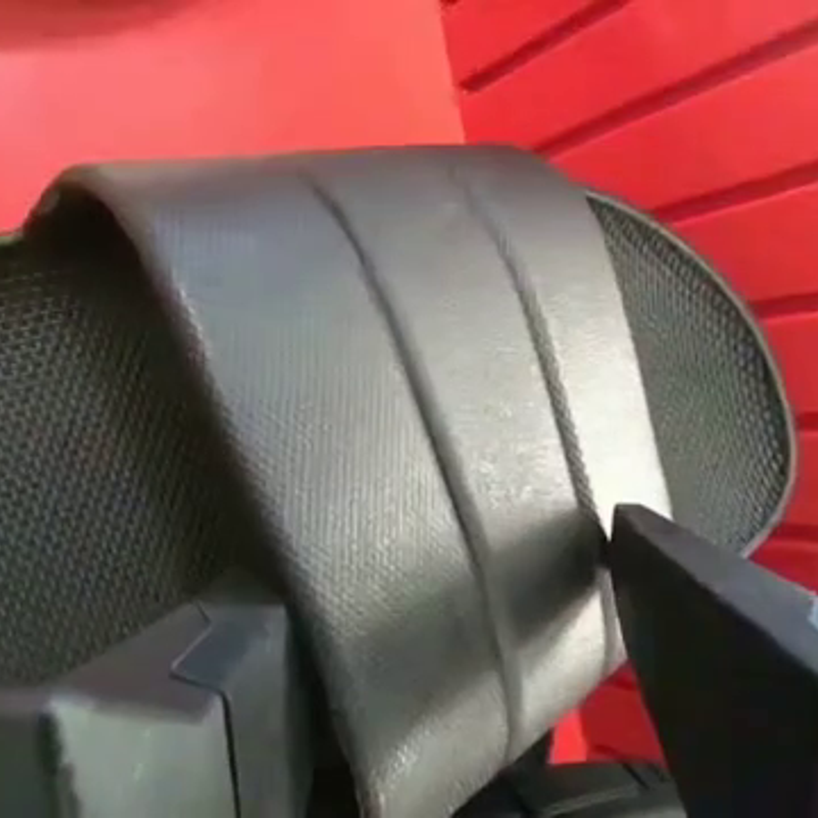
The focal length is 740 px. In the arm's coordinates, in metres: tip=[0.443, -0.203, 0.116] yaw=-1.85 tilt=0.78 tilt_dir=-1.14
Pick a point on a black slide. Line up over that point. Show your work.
Black slide: pixel (357, 455)
Spot straight below the gripper: (492, 536)
Gap right in the image ≈ -0.024 m
Gap up in the image ≈ 0.011 m
Image right, in the arm's axes = (cos(yaw), sin(yaw)) = (cos(-1.85), sin(-1.85)) = (-0.276, -0.961)
Image up, in the arm's axes = (-sin(yaw), cos(yaw)) = (0.961, -0.276)
Move = gap right × image right + gap up × image up = -0.024 × (-0.276, -0.961) + 0.011 × (0.961, -0.276) = (0.017, 0.020) m
Goal = tip + move = (0.443, -0.203) + (0.017, 0.020) = (0.460, -0.183) m
Distance to move = √(0.017² + 0.020²) = 0.026 m
Lined up to begin with (within 0.02 m)? 0.026 ≥ 0.02, so no
